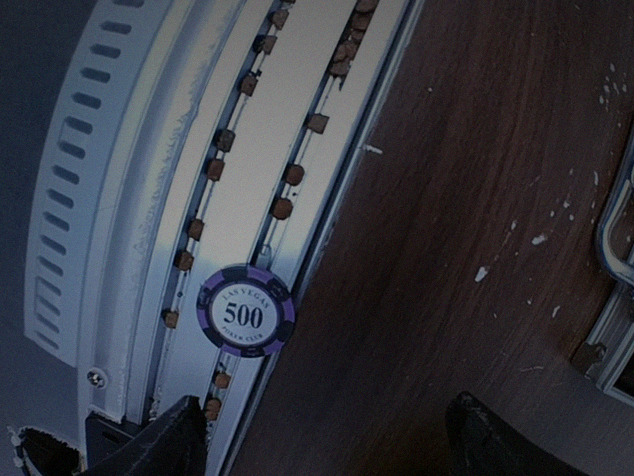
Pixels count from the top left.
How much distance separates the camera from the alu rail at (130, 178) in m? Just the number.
0.120

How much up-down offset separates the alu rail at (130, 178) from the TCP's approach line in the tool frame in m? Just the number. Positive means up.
+0.060

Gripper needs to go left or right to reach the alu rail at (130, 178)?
left

